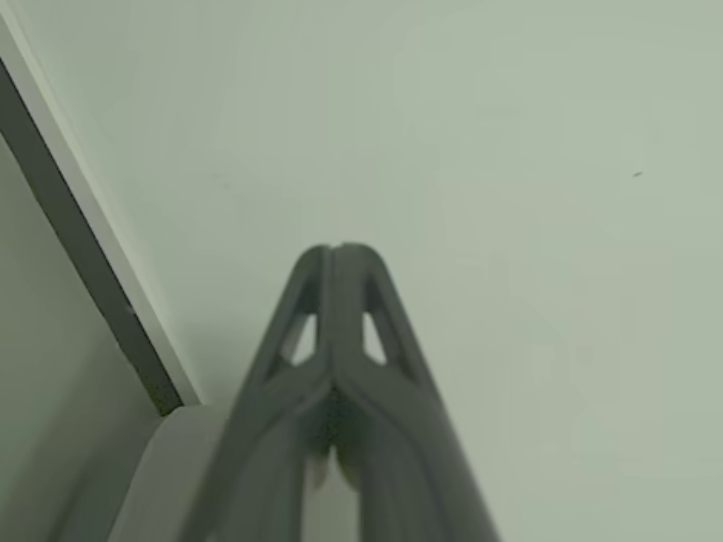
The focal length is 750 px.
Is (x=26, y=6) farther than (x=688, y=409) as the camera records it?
No

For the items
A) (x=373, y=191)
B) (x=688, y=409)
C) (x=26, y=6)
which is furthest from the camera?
(x=688, y=409)

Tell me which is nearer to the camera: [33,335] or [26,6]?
[26,6]

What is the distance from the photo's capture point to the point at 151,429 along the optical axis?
875 mm

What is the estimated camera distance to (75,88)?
0.64m

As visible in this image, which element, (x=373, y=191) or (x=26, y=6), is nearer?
(x=26, y=6)

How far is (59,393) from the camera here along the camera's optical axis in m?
0.79

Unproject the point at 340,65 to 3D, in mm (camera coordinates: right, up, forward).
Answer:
(-17, 174, 618)

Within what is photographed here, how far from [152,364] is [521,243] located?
0.43 meters

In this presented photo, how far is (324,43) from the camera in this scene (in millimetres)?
607

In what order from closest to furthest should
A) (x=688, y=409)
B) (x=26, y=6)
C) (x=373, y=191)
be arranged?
(x=26, y=6) → (x=373, y=191) → (x=688, y=409)

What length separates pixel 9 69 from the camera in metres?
0.62

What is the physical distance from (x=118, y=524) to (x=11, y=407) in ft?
0.52

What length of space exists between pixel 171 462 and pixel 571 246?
44.3 centimetres

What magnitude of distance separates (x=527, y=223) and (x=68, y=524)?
21.75 inches

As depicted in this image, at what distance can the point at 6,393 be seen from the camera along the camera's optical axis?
2.331 ft

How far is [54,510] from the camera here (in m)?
0.75

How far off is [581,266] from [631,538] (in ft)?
1.45

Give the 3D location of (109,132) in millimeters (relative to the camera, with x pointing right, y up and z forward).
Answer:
(-227, 126, 660)

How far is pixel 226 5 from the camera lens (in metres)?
0.59

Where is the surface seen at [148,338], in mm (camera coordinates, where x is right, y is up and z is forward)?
(-233, -74, 813)

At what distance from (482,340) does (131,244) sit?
1.233 feet

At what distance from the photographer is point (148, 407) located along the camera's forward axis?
0.87 meters
